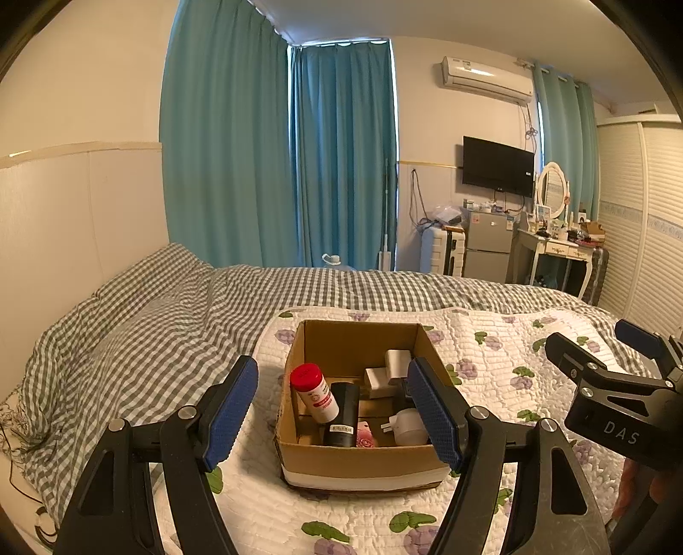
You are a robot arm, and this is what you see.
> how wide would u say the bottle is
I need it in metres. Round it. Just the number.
0.03
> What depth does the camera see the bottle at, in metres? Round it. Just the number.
0.27
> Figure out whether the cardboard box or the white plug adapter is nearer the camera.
cardboard box
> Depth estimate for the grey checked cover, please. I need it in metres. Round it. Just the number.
0.36
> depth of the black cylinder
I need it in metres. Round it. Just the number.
0.30
